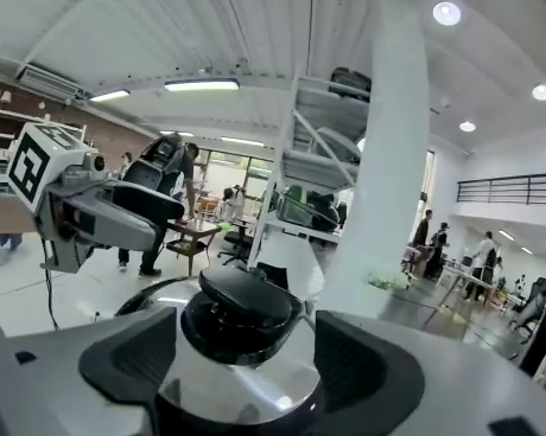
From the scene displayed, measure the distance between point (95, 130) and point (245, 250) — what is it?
17.573ft

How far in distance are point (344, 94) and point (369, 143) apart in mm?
406

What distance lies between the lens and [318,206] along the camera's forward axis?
108.5cm

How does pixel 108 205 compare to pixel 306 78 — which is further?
pixel 306 78

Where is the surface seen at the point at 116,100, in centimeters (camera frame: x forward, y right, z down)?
(302.6, -378.8, -309.4)

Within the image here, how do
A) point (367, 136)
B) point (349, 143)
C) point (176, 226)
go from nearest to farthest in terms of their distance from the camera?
point (367, 136) < point (349, 143) < point (176, 226)

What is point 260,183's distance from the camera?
5133 millimetres

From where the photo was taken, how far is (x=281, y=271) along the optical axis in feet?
4.413

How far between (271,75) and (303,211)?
91.46 inches

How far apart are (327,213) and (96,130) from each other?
611.8 centimetres

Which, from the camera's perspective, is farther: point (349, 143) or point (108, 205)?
point (349, 143)

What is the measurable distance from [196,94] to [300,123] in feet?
9.347

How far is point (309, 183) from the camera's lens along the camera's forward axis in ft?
6.465

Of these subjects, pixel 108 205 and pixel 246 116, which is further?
pixel 246 116

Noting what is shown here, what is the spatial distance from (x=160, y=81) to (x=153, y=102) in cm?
124.5

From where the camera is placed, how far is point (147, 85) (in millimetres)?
2455

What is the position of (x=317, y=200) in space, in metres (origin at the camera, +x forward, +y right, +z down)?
(1.093, 0.271, -0.105)

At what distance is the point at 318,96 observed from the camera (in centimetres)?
102.1

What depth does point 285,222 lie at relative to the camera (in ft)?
3.458

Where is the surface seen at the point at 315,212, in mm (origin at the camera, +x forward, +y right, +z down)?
(1063, 249, -32)

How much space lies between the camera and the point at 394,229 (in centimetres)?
72.7

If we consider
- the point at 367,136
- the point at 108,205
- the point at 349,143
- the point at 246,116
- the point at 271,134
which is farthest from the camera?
the point at 271,134

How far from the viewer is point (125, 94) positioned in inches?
89.91
